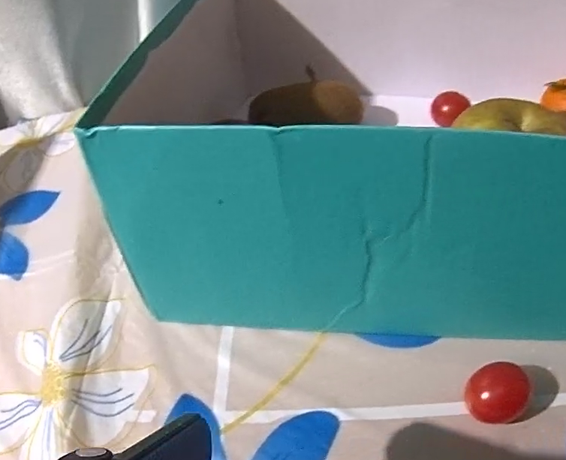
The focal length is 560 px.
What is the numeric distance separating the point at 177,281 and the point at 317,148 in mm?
98

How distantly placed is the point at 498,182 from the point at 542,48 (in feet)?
0.71

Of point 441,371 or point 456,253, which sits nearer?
point 456,253

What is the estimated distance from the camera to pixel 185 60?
0.29 m

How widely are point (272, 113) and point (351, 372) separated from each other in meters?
0.16

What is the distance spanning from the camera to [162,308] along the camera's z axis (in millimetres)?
257

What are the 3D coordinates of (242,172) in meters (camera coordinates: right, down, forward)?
(-0.014, -0.020, 0.190)

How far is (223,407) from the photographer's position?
0.751ft

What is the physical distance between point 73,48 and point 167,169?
264 mm

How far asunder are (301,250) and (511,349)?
0.341ft

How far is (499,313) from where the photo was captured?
21.9 cm

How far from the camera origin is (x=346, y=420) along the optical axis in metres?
0.22

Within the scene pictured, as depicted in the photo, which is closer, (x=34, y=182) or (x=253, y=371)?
(x=253, y=371)

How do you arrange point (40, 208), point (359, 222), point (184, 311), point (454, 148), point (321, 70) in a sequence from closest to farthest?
point (454, 148)
point (359, 222)
point (184, 311)
point (40, 208)
point (321, 70)

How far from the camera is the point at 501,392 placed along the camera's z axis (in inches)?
7.65

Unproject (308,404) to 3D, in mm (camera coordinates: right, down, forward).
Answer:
(9, 71, 224)

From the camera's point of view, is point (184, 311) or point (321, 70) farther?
point (321, 70)

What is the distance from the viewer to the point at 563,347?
0.22 meters

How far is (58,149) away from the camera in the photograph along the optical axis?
39.6 cm

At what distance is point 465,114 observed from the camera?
269mm

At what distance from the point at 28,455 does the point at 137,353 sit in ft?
0.24

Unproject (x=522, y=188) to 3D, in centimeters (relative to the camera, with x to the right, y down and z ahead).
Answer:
(7.8, -1.5, 17.2)

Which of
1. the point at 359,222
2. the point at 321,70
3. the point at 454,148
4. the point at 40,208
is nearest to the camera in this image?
the point at 454,148
